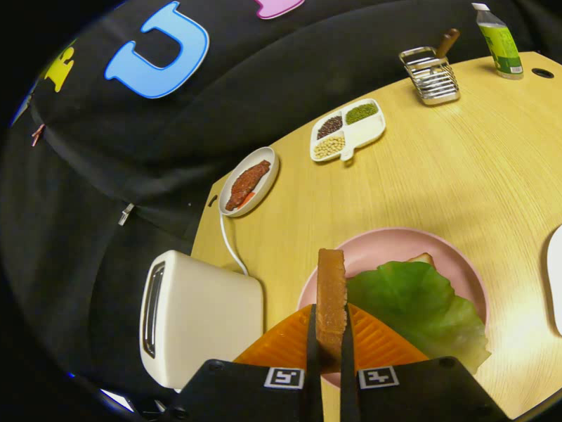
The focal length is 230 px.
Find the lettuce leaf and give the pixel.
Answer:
(419, 306)

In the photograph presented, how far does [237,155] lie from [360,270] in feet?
2.007

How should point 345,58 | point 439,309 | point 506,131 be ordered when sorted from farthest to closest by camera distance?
point 345,58
point 506,131
point 439,309

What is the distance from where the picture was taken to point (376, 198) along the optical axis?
0.292 m

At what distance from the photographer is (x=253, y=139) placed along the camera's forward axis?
669 millimetres

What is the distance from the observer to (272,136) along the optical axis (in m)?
0.654

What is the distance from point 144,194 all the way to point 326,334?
94.8 centimetres

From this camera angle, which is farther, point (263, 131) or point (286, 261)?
point (263, 131)

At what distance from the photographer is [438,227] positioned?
210mm

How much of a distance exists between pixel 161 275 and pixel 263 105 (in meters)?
0.521

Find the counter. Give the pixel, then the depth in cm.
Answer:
[482,165], 19.5 cm

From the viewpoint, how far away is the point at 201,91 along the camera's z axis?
20.27 inches

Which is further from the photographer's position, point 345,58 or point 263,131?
point 263,131

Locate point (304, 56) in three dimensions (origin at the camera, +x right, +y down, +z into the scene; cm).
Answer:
(2.7, -41.3, 42.3)

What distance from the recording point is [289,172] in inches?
19.10

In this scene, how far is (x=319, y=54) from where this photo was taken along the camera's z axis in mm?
414

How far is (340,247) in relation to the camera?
0.852 feet

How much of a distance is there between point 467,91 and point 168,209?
3.503ft

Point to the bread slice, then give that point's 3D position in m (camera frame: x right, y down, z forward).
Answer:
(330, 291), at (0.025, 0.050, 0.116)

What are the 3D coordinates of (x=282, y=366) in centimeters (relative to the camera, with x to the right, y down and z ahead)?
(-0.4, 7.3, 7.5)

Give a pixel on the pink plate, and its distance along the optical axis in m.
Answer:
(381,246), 0.237 m

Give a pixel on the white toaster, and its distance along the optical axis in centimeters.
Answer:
(197, 316), 22.9 centimeters
